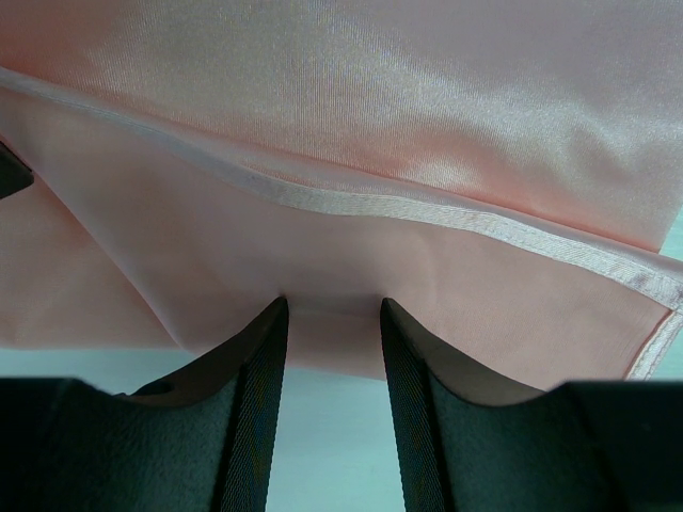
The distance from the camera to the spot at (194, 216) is 0.127 m.
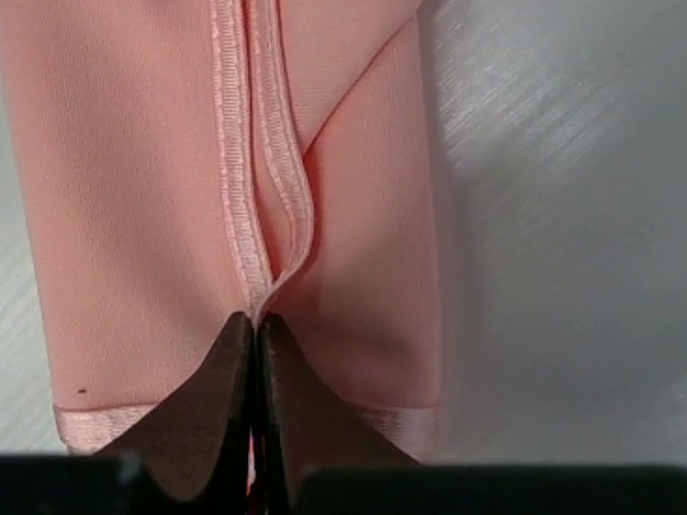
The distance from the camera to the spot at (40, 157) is 0.143 m.
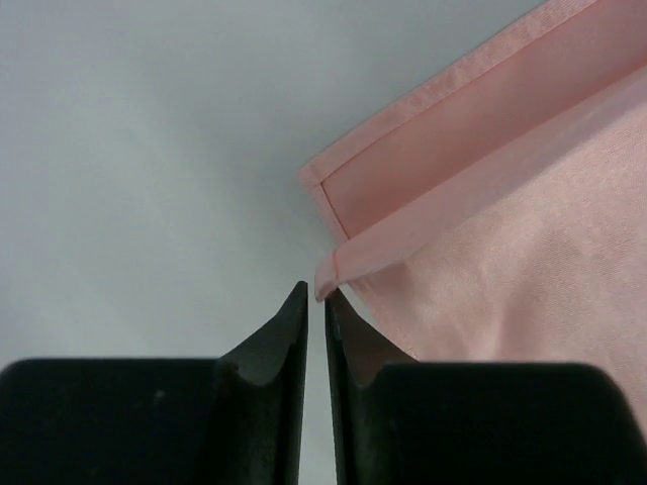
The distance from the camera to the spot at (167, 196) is 0.200 m.
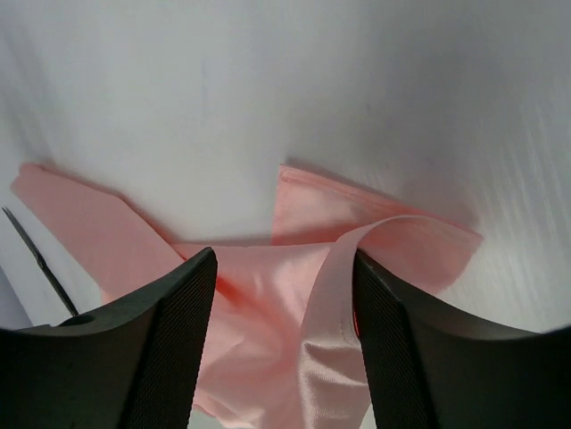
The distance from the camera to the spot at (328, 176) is 0.195 m.
